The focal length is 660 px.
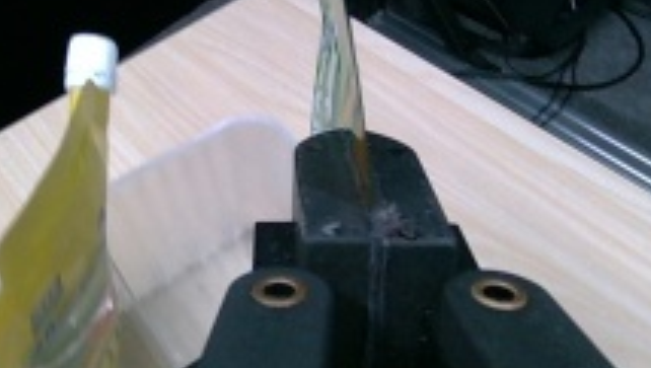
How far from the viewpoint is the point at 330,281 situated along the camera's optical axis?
8.0 centimetres

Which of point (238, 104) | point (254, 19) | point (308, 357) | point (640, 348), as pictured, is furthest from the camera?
point (254, 19)

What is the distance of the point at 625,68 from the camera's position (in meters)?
1.527

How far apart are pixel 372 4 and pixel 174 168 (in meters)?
1.324

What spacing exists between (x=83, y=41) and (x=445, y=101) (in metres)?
0.314

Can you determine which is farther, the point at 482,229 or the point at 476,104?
the point at 476,104

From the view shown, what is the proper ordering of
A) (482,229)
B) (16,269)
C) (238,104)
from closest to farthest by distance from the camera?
(16,269) < (482,229) < (238,104)

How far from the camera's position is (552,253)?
1.385ft

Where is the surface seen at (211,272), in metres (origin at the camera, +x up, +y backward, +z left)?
(-0.055, -0.418, 0.072)

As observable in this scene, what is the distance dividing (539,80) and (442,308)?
60.49 inches

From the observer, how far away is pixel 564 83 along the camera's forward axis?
1502 mm

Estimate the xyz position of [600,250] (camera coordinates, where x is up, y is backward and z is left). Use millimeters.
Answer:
(-40, -422, -168)

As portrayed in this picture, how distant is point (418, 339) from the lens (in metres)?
0.082

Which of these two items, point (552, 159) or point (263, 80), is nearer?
point (552, 159)

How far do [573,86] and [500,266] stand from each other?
1.198 metres

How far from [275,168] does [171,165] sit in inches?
2.42

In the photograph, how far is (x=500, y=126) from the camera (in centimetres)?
49.2

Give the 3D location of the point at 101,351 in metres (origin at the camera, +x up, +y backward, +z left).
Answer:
(-0.068, -0.271, 0.092)

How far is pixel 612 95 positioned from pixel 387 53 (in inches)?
43.09

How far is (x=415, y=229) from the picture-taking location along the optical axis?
81 mm

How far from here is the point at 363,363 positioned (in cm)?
8.3

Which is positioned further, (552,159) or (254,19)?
(254,19)

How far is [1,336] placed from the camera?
18.2 cm
